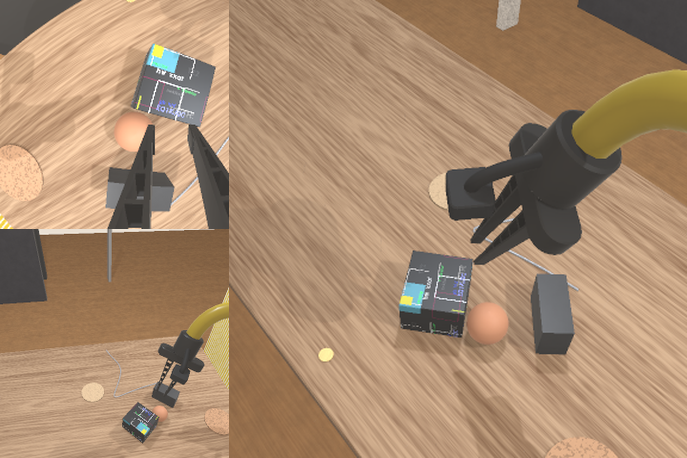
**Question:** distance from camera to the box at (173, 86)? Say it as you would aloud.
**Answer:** Nine inches

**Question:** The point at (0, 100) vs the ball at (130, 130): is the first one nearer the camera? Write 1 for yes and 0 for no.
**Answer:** 0

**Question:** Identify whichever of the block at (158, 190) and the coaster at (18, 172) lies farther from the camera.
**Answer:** The coaster

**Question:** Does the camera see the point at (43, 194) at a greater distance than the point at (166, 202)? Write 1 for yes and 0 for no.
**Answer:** 1

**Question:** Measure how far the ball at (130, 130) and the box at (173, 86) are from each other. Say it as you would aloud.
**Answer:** Three inches

